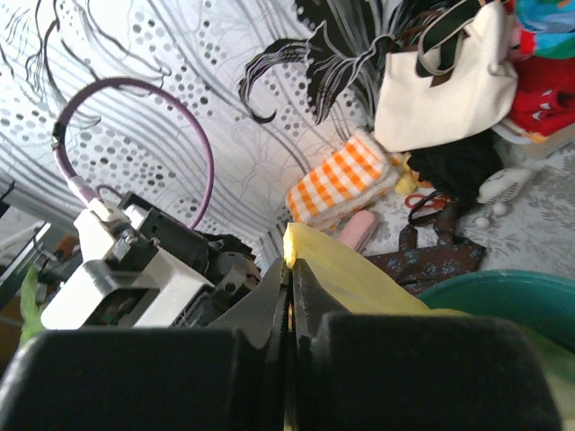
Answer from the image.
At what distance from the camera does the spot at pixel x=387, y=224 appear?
0.752 meters
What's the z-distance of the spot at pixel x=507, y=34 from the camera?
0.561 meters
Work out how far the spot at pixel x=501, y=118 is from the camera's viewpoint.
0.572 meters
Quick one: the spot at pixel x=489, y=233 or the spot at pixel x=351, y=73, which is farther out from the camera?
The spot at pixel x=351, y=73
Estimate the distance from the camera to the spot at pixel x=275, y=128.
0.787 meters
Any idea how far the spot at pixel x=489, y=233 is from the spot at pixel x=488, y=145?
0.169 meters
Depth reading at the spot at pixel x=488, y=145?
0.650 meters
